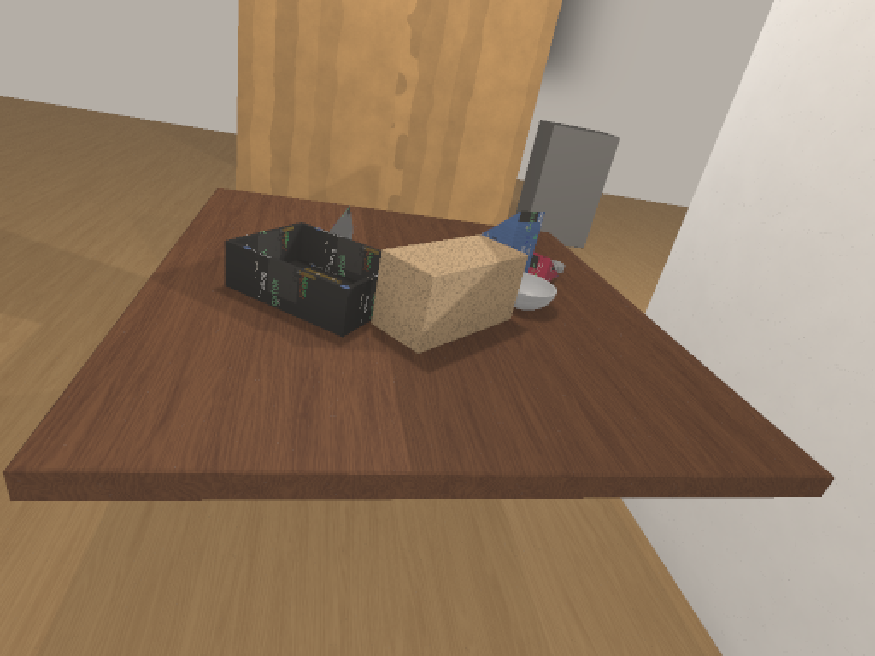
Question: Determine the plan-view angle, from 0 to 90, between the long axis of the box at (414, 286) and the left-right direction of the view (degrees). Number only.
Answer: 47

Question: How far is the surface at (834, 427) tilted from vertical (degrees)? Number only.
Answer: 0

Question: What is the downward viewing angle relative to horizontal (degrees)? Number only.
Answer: 26

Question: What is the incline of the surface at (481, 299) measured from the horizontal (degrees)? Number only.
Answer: 90

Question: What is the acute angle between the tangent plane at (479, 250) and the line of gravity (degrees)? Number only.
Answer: 90

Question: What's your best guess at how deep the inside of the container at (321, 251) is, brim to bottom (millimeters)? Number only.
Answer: 51

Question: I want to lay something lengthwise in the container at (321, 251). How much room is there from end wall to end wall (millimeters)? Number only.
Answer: 162

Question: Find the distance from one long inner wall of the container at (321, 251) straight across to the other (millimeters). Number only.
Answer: 123

